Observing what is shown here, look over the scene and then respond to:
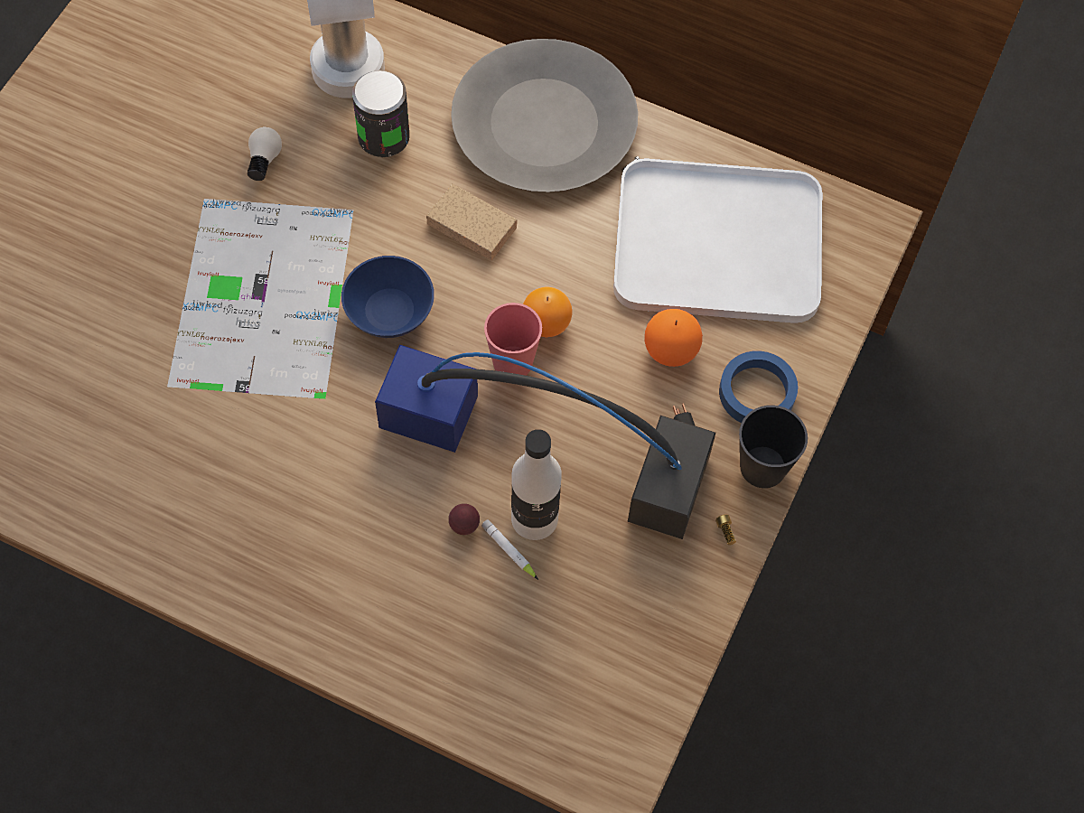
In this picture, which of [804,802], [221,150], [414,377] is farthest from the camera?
[804,802]

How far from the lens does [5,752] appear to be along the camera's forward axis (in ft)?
9.199

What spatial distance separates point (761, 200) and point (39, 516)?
3.497 ft

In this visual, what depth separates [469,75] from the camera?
8.028 ft

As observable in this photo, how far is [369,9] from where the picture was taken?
7.564 feet

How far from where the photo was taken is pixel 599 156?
2.403 meters

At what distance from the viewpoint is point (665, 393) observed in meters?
2.250

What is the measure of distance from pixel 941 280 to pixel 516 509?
145.2 centimetres

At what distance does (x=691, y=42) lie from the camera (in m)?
2.728

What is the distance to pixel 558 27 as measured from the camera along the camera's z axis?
285.3 cm

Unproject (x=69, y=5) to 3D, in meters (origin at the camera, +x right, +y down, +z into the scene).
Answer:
(-0.702, -0.595, 2.517)

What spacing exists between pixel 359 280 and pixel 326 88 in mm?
333

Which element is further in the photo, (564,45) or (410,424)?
(564,45)

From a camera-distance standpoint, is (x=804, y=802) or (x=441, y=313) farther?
(x=804, y=802)

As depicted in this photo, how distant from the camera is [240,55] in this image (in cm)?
248.3

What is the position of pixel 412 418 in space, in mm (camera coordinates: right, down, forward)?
(-165, 15, 2154)

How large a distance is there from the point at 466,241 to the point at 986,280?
1327mm

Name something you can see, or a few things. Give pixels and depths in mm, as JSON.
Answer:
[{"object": "bulb", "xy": [263, 151], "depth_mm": 2363}, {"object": "plate", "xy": [544, 115], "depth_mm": 2442}]
